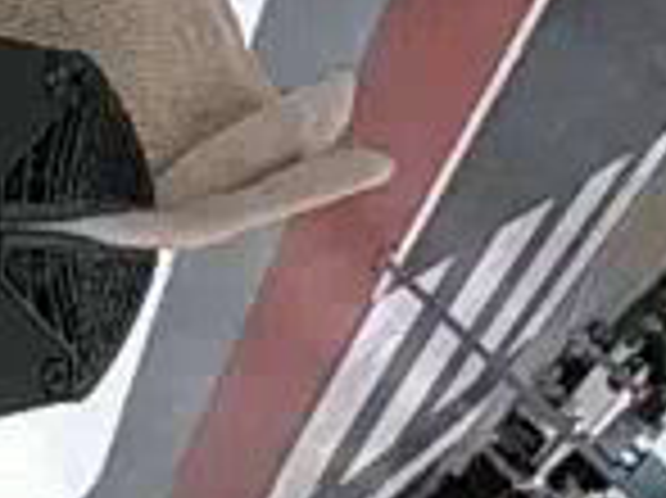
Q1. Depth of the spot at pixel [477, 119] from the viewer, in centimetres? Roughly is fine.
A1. 359 cm

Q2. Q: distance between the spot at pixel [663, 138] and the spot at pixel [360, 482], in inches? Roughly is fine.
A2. 116 in

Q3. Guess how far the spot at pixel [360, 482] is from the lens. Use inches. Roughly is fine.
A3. 251 in

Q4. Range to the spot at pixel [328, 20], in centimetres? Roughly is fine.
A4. 247 cm

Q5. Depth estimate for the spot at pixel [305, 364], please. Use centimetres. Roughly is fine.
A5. 409 cm

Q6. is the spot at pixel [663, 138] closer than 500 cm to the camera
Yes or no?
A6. No

